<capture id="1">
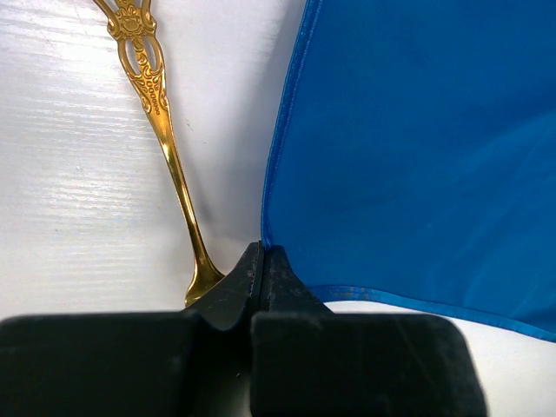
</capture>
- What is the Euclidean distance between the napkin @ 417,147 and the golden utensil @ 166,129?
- Estimated: 11.9 cm.
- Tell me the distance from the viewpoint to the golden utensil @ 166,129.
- Maybe 13.9 cm.
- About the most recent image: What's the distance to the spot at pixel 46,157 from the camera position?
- About 13.8 cm from the camera.
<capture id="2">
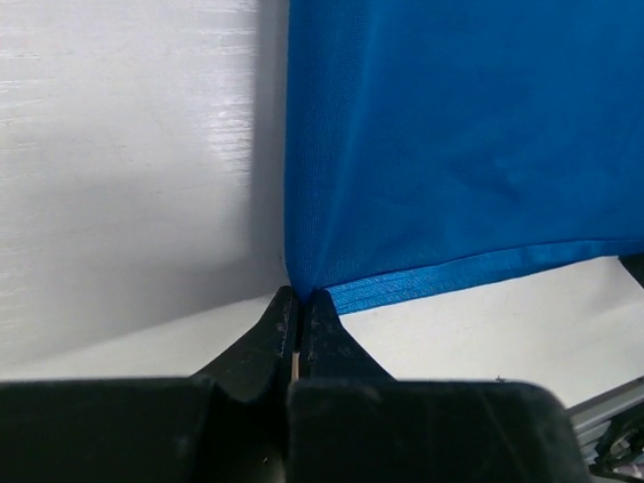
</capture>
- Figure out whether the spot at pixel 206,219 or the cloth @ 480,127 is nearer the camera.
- Looks like the spot at pixel 206,219.
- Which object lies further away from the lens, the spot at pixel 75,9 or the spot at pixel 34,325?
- The spot at pixel 34,325 is the farther one.
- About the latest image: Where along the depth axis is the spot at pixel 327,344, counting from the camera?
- Estimated at 9.5 cm.
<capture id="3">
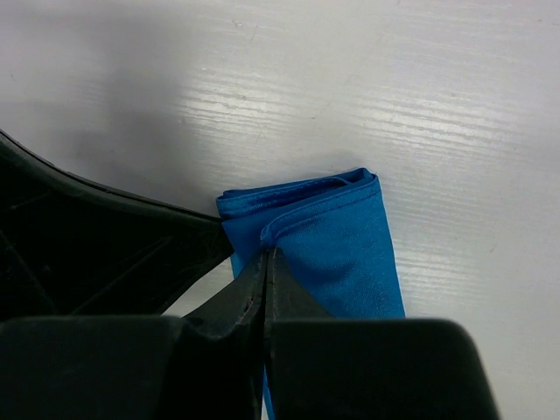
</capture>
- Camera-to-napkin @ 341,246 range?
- Close to 17.7 cm.
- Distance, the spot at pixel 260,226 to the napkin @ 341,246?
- Close to 4.3 cm.
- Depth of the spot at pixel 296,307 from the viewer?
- Roughly 8.4 cm.
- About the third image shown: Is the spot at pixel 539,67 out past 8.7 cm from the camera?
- Yes
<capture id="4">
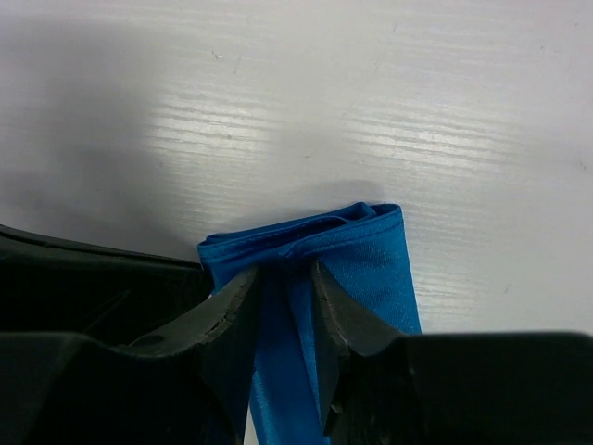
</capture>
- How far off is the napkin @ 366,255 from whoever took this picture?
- The napkin @ 366,255 sits about 15.8 cm away.
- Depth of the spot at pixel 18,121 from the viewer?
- Its depth is about 16.1 cm.
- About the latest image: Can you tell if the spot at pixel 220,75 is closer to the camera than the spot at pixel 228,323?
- No
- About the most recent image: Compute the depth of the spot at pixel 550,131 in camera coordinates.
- It's roughly 16.6 cm from the lens.
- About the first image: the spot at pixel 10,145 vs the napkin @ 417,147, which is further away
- I think the napkin @ 417,147.
